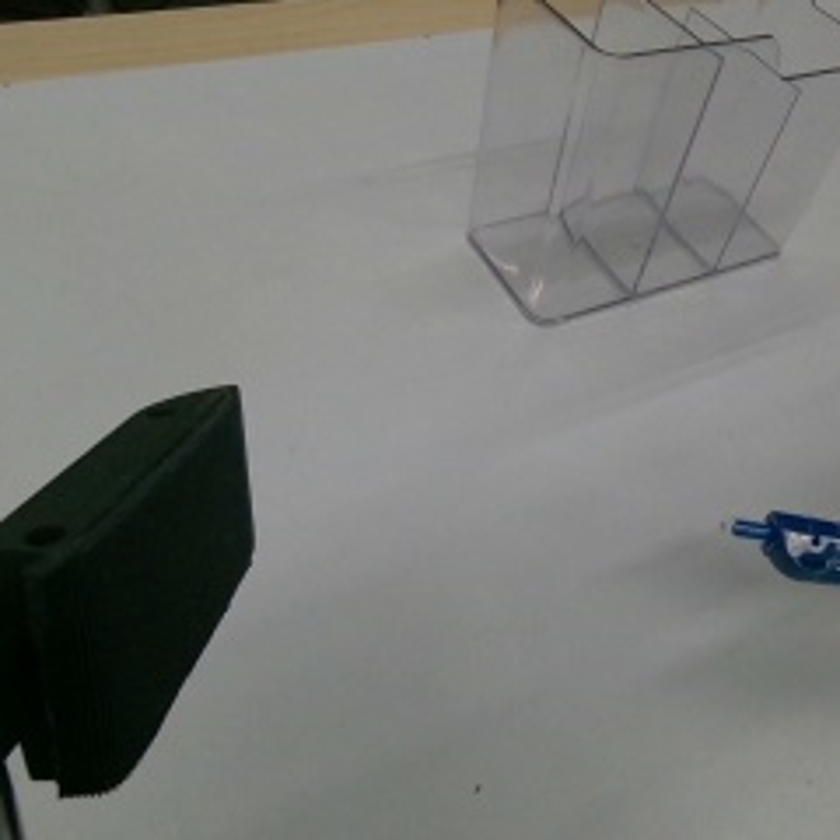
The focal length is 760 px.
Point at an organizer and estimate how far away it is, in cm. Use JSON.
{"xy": [670, 110], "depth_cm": 22.3}
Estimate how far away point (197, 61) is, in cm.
39.2
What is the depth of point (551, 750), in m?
0.187
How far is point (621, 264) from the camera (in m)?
0.271
